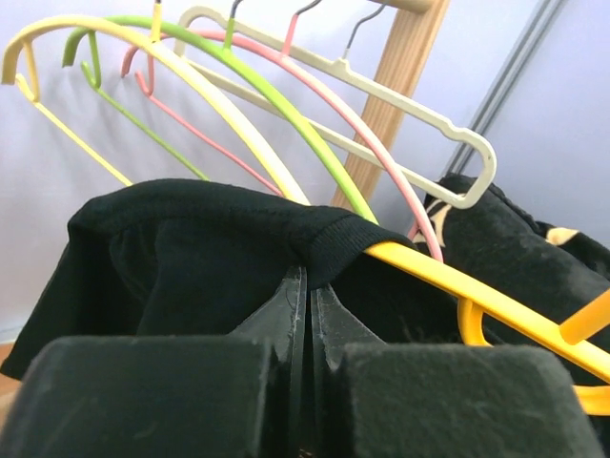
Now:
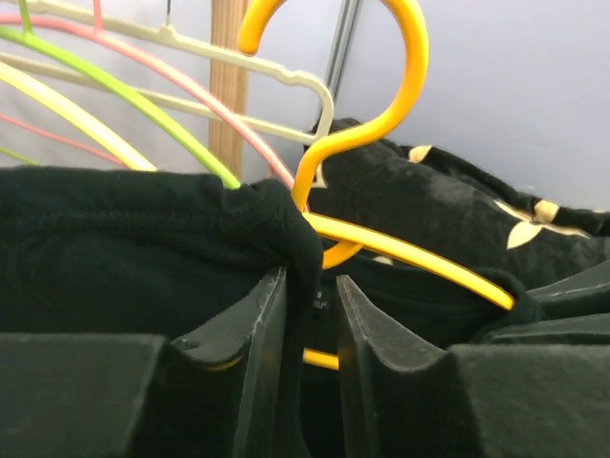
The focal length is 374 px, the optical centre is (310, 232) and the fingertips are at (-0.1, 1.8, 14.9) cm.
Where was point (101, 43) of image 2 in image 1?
[284, 68]
